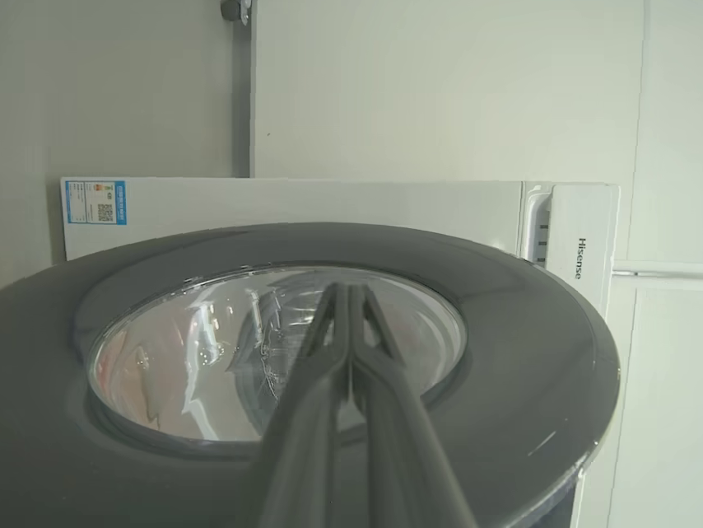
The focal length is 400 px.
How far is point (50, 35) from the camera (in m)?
0.57
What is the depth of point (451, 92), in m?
1.01
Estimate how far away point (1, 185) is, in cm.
51.3
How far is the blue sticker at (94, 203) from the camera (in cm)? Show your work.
Real size ≈ 6.7 cm
Edges: (94, 224), (95, 180)
Size in the image = sqrt((95 - 94)^2 + (224 - 180)^2) = 44 px
Distance = focal length * real size / size in the image = 400 * 6.7 / 44 = 60.9 cm
